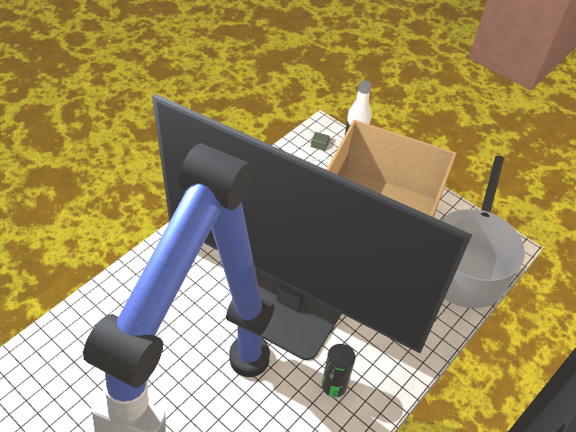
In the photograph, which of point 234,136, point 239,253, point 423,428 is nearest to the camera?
point 239,253

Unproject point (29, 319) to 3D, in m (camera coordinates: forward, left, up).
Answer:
(2.458, 0.967, -0.385)

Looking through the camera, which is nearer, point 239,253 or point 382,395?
point 239,253

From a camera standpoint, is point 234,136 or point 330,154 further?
point 330,154

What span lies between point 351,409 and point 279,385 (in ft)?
0.50

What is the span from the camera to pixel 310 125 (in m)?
1.84

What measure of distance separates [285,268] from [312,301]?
169 millimetres

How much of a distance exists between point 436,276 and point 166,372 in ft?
1.95

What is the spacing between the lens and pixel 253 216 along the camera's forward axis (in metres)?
1.26

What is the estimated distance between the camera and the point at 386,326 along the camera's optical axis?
50.44 inches

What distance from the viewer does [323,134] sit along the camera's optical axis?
1781mm

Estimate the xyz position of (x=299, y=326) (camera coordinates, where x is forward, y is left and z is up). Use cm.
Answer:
(142.1, -2.4, -23.8)

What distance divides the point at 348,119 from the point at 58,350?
88.2 cm

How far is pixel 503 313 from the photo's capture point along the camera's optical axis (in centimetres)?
258.2

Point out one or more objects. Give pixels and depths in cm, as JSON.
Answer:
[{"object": "can", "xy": [337, 370], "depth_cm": 123.7}, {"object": "monitor", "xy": [322, 240], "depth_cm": 120.0}, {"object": "block", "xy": [319, 141], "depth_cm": 176.3}, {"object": "pot", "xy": [485, 251], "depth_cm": 158.6}]

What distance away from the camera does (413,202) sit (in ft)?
5.50

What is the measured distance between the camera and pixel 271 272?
1.37m

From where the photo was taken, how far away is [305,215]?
117.6 cm
